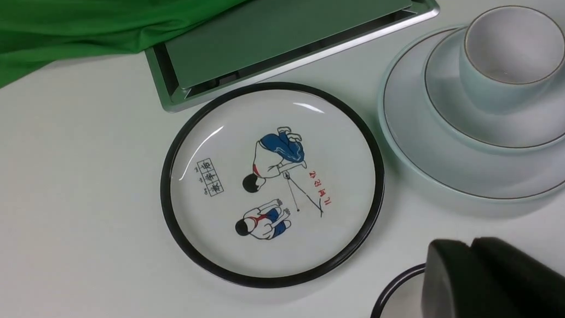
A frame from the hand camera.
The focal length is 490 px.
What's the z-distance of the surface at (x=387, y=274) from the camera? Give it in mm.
Approx. 392 mm

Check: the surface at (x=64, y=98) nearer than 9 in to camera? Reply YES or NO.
NO

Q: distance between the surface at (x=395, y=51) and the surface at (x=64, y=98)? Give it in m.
Approx. 0.337 m

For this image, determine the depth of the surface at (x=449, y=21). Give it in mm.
Approx. 505 mm

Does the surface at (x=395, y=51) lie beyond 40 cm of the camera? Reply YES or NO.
YES

